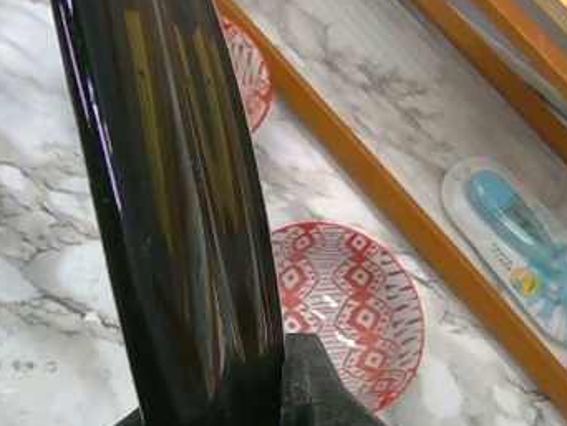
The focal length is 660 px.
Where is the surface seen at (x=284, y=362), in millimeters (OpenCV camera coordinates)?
(0, 28, 120)

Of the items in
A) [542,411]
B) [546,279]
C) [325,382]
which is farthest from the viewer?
[546,279]

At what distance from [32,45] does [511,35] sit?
318 millimetres

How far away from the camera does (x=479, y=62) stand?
0.56 m

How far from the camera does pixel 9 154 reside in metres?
0.42

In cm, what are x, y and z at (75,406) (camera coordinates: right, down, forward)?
(-11.9, 11.1, 36.7)

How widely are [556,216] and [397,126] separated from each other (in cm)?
14.6

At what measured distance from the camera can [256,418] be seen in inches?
4.21

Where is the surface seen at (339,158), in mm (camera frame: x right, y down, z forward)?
(41, -39, 481)

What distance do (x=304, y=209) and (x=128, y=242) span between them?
0.40 meters

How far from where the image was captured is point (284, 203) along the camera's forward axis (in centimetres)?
46.4

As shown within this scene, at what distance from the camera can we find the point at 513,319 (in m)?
0.44

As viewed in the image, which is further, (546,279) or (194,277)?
(546,279)

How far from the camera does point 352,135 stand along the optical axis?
0.47 meters

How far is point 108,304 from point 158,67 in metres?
0.34

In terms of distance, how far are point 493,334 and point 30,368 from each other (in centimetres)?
31.0

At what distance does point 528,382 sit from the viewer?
454mm

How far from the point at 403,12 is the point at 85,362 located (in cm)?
39.6

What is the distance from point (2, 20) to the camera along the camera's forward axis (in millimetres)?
468

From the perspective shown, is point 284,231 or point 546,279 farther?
point 546,279

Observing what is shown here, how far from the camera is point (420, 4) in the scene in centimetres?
57.4

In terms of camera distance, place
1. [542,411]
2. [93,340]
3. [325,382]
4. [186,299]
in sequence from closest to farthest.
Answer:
1. [186,299]
2. [325,382]
3. [93,340]
4. [542,411]
